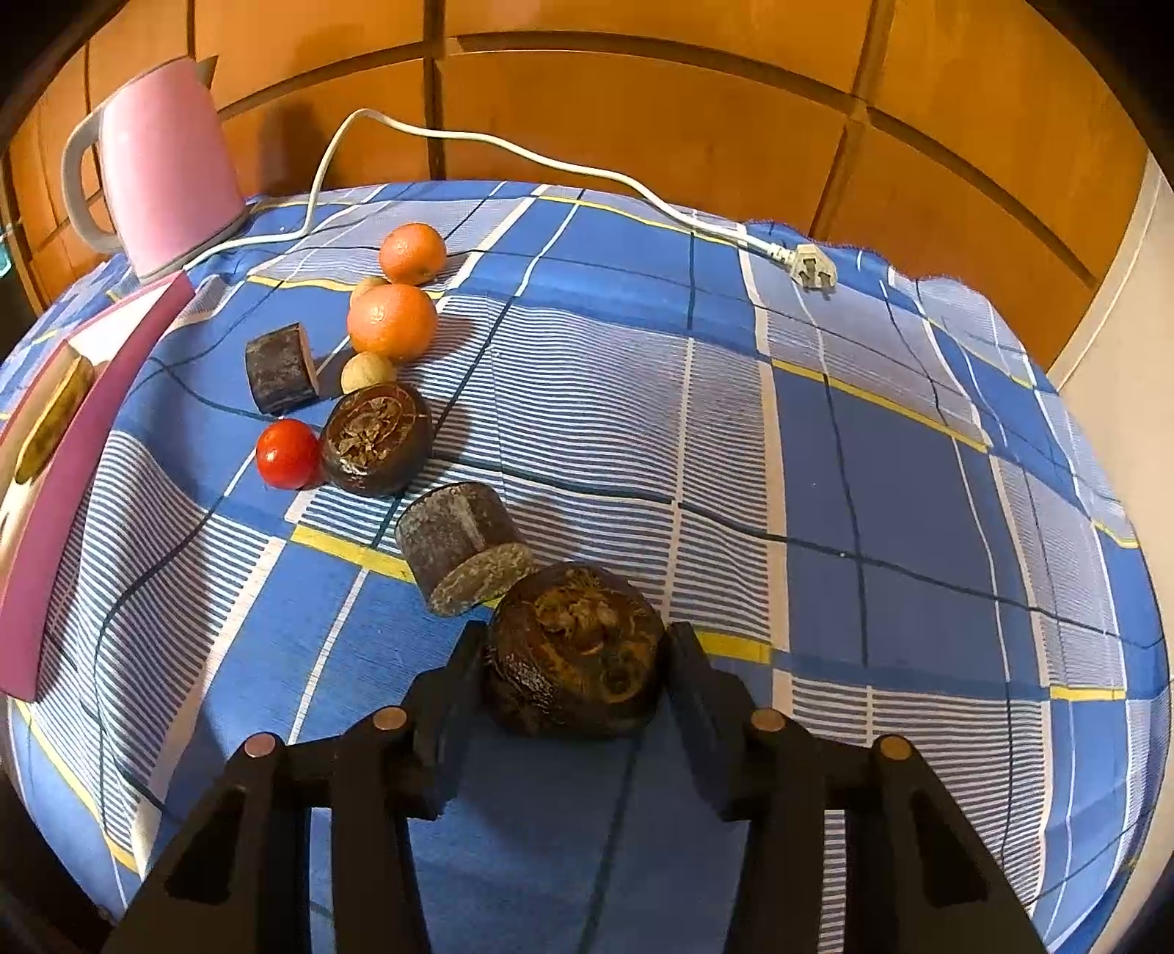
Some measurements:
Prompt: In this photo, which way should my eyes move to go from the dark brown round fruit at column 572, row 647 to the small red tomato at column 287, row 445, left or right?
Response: Left.

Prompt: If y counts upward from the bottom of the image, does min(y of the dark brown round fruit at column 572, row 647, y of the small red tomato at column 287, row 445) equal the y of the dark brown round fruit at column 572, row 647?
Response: Yes.

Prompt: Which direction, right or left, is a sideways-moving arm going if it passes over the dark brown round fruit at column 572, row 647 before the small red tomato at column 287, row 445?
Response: Left.

